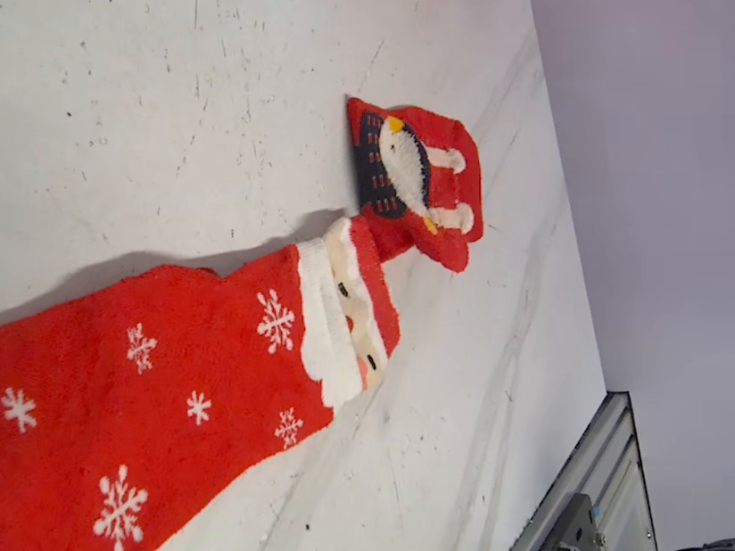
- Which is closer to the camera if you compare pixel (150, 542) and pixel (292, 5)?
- pixel (150, 542)
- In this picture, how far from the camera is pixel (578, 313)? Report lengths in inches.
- approximately 25.2 in
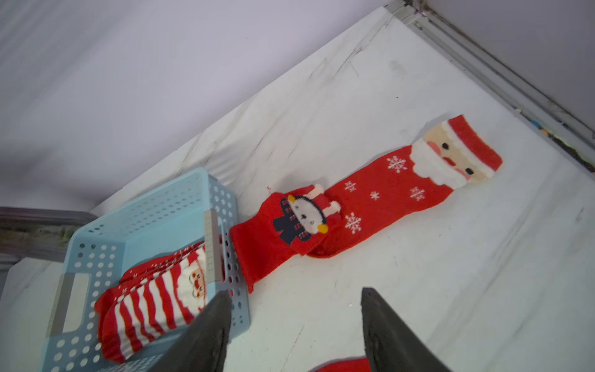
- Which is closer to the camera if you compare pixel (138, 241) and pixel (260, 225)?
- pixel (260, 225)
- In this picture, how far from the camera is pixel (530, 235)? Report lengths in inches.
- approximately 8.2 in
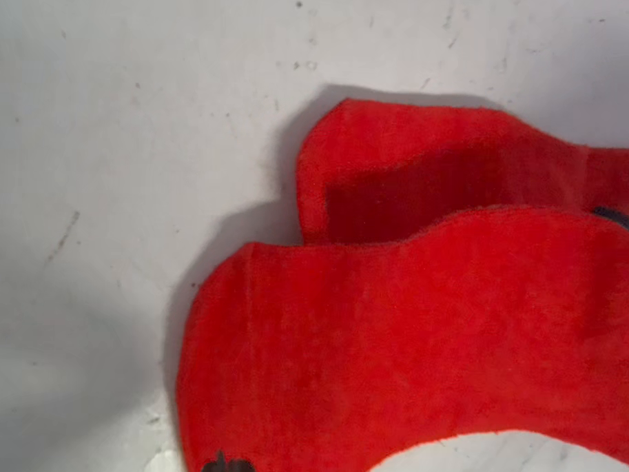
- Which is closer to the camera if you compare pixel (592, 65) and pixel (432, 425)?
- pixel (432, 425)
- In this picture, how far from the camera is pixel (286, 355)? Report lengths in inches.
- approximately 4.8 in
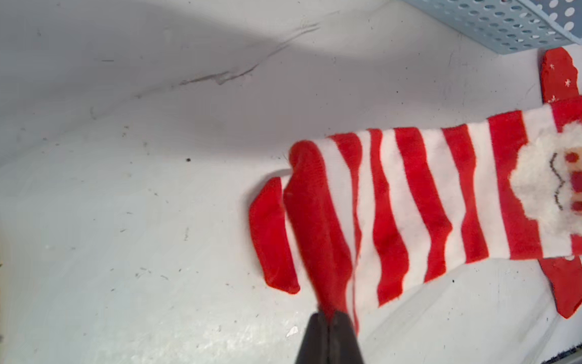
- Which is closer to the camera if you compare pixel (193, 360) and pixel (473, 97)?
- pixel (193, 360)
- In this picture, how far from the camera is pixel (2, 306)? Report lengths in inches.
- approximately 7.8 in
